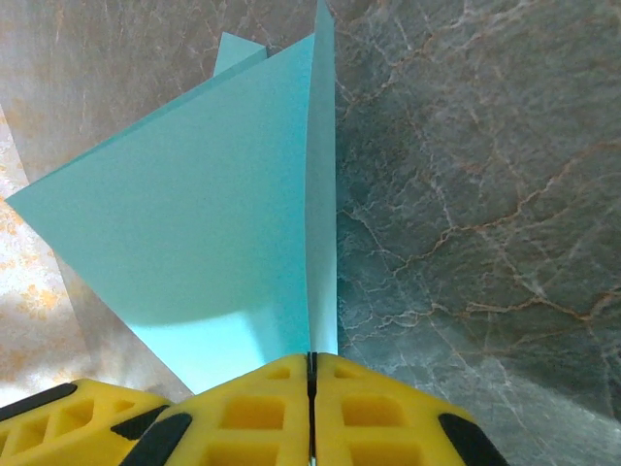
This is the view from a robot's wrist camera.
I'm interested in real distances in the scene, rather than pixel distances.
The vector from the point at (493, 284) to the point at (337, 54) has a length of 2.7 inches.
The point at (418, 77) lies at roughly 3.4 inches from the camera.
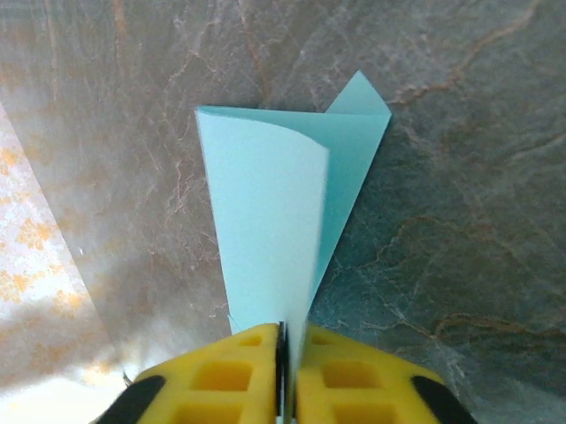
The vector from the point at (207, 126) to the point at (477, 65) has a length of 3.7 inches.
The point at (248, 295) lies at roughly 5.9 inches from the camera.
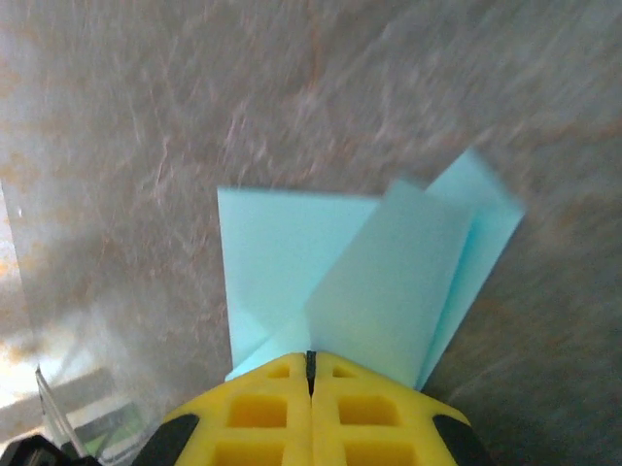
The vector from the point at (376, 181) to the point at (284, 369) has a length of 1.8 inches.
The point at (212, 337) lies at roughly 5.4 inches from the camera.
